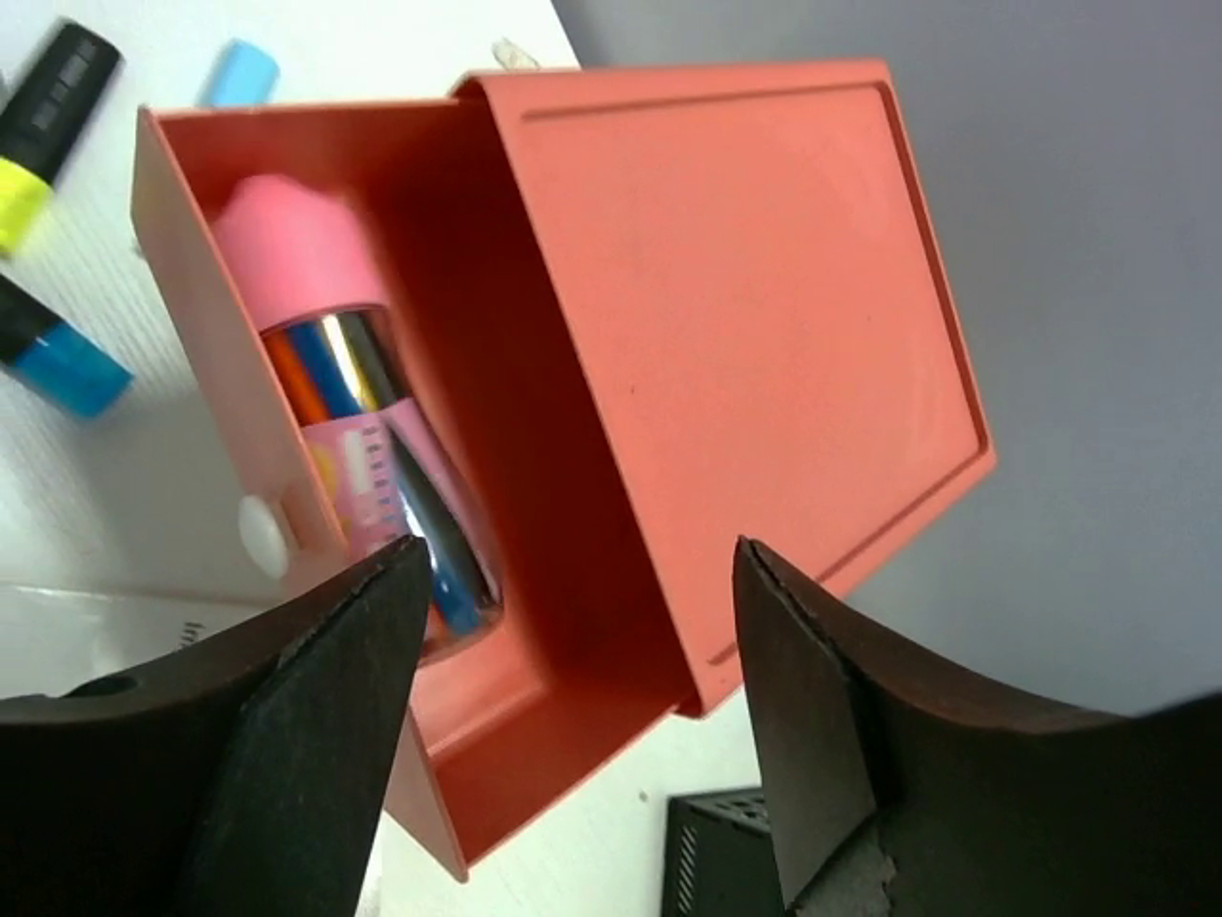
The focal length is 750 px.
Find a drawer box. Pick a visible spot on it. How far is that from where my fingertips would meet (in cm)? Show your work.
Where the fingertips would meet: pixel (579, 553), depth ≈ 14.9 cm
Drawer box: pixel (676, 323), depth ≈ 22.3 cm
Forward = object depth − fingertip depth = 22.3 − 14.9 = 7.4 cm
Right of the fingertips ≈ 2.6 cm
Down from the fingertips ≈ -6.0 cm
Distance = √(forward² + right² + down²) = √(7.4² + 2.6² + (-6.0)²) = 9.9 cm
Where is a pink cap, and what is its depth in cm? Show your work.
Location: (294, 249)
Edge pixels: (264, 174), (320, 314)
Apparent size = √((320 − 264)² + (314 − 174)²) = 151 px
True size ≈ 4.0 cm
Depth = focal length × true size ÷ apparent size = 750 × 4.0 ÷ 151 = 19.9 cm
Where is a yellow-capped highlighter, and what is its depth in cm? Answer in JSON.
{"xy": [52, 104], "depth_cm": 30.4}
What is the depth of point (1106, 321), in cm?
37.5
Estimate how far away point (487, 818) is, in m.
0.195
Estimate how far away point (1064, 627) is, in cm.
47.6
